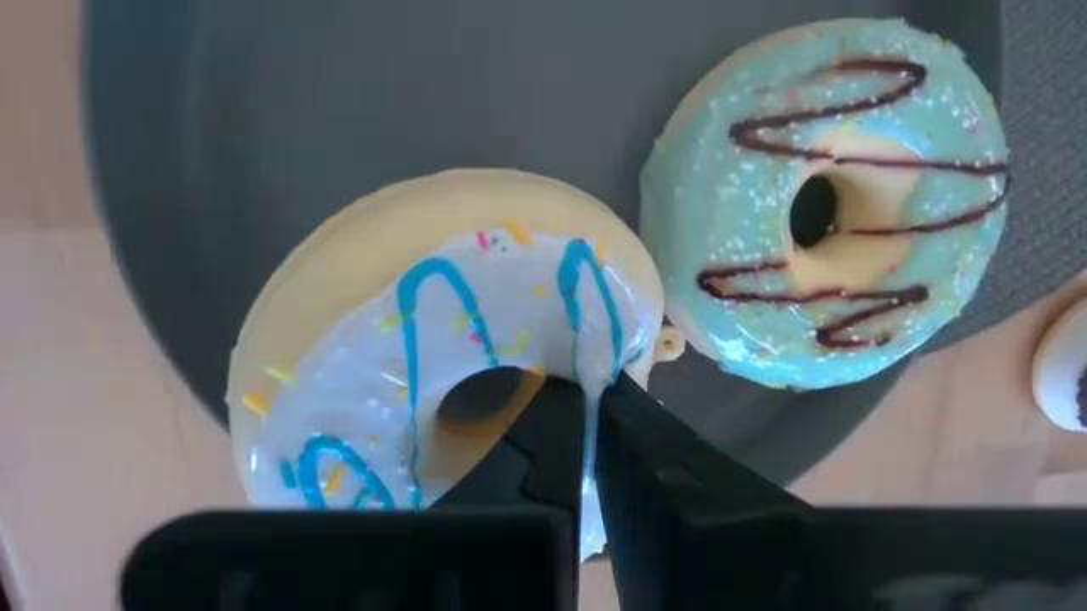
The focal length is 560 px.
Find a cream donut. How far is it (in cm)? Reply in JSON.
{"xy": [478, 270], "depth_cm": 8.8}
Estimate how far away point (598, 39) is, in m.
0.122
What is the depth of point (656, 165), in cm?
11.9
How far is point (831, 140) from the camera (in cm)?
10.5
